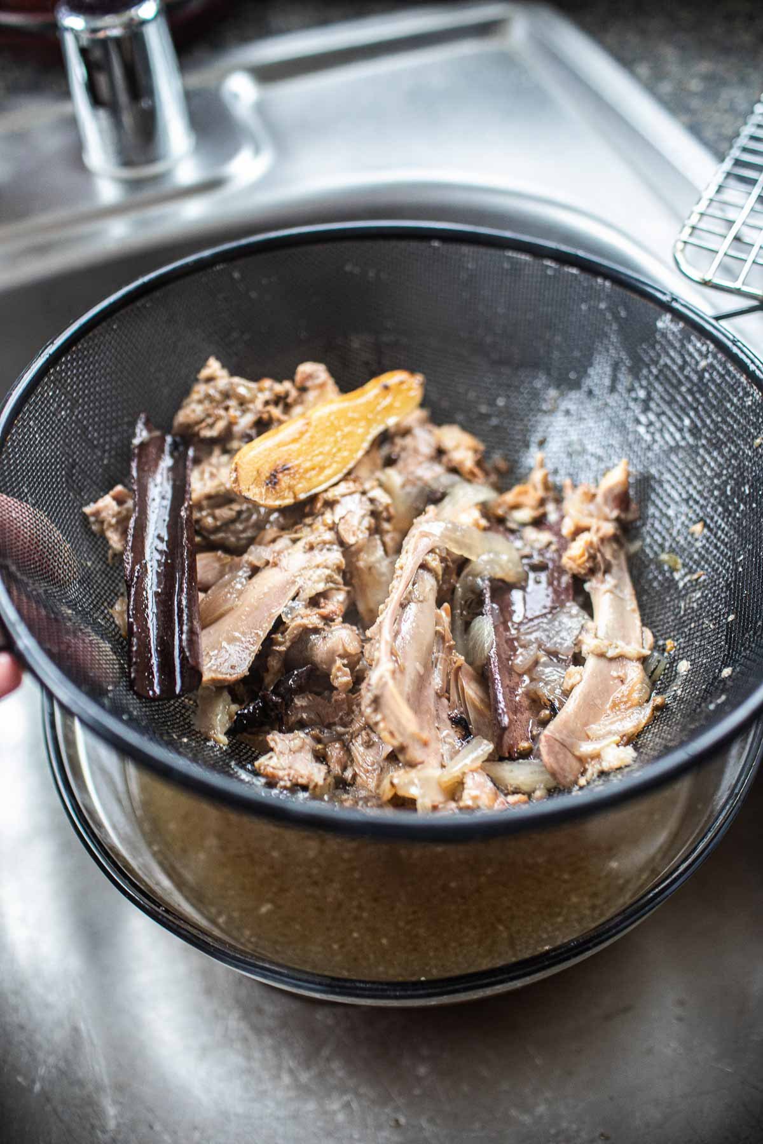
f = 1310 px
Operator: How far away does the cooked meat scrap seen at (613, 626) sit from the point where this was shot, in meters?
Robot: Somewhere near 0.355 meters.
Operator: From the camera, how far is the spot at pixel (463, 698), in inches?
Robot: Maybe 13.3 inches.
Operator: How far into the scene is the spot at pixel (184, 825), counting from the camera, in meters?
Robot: About 0.356 meters.
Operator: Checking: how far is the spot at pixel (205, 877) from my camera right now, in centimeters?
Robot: The spot at pixel (205, 877) sits about 34.8 centimeters away.
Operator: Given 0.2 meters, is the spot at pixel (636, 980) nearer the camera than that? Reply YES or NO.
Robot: NO.
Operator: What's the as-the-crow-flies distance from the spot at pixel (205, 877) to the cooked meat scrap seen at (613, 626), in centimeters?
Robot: Roughly 12.9 centimeters.
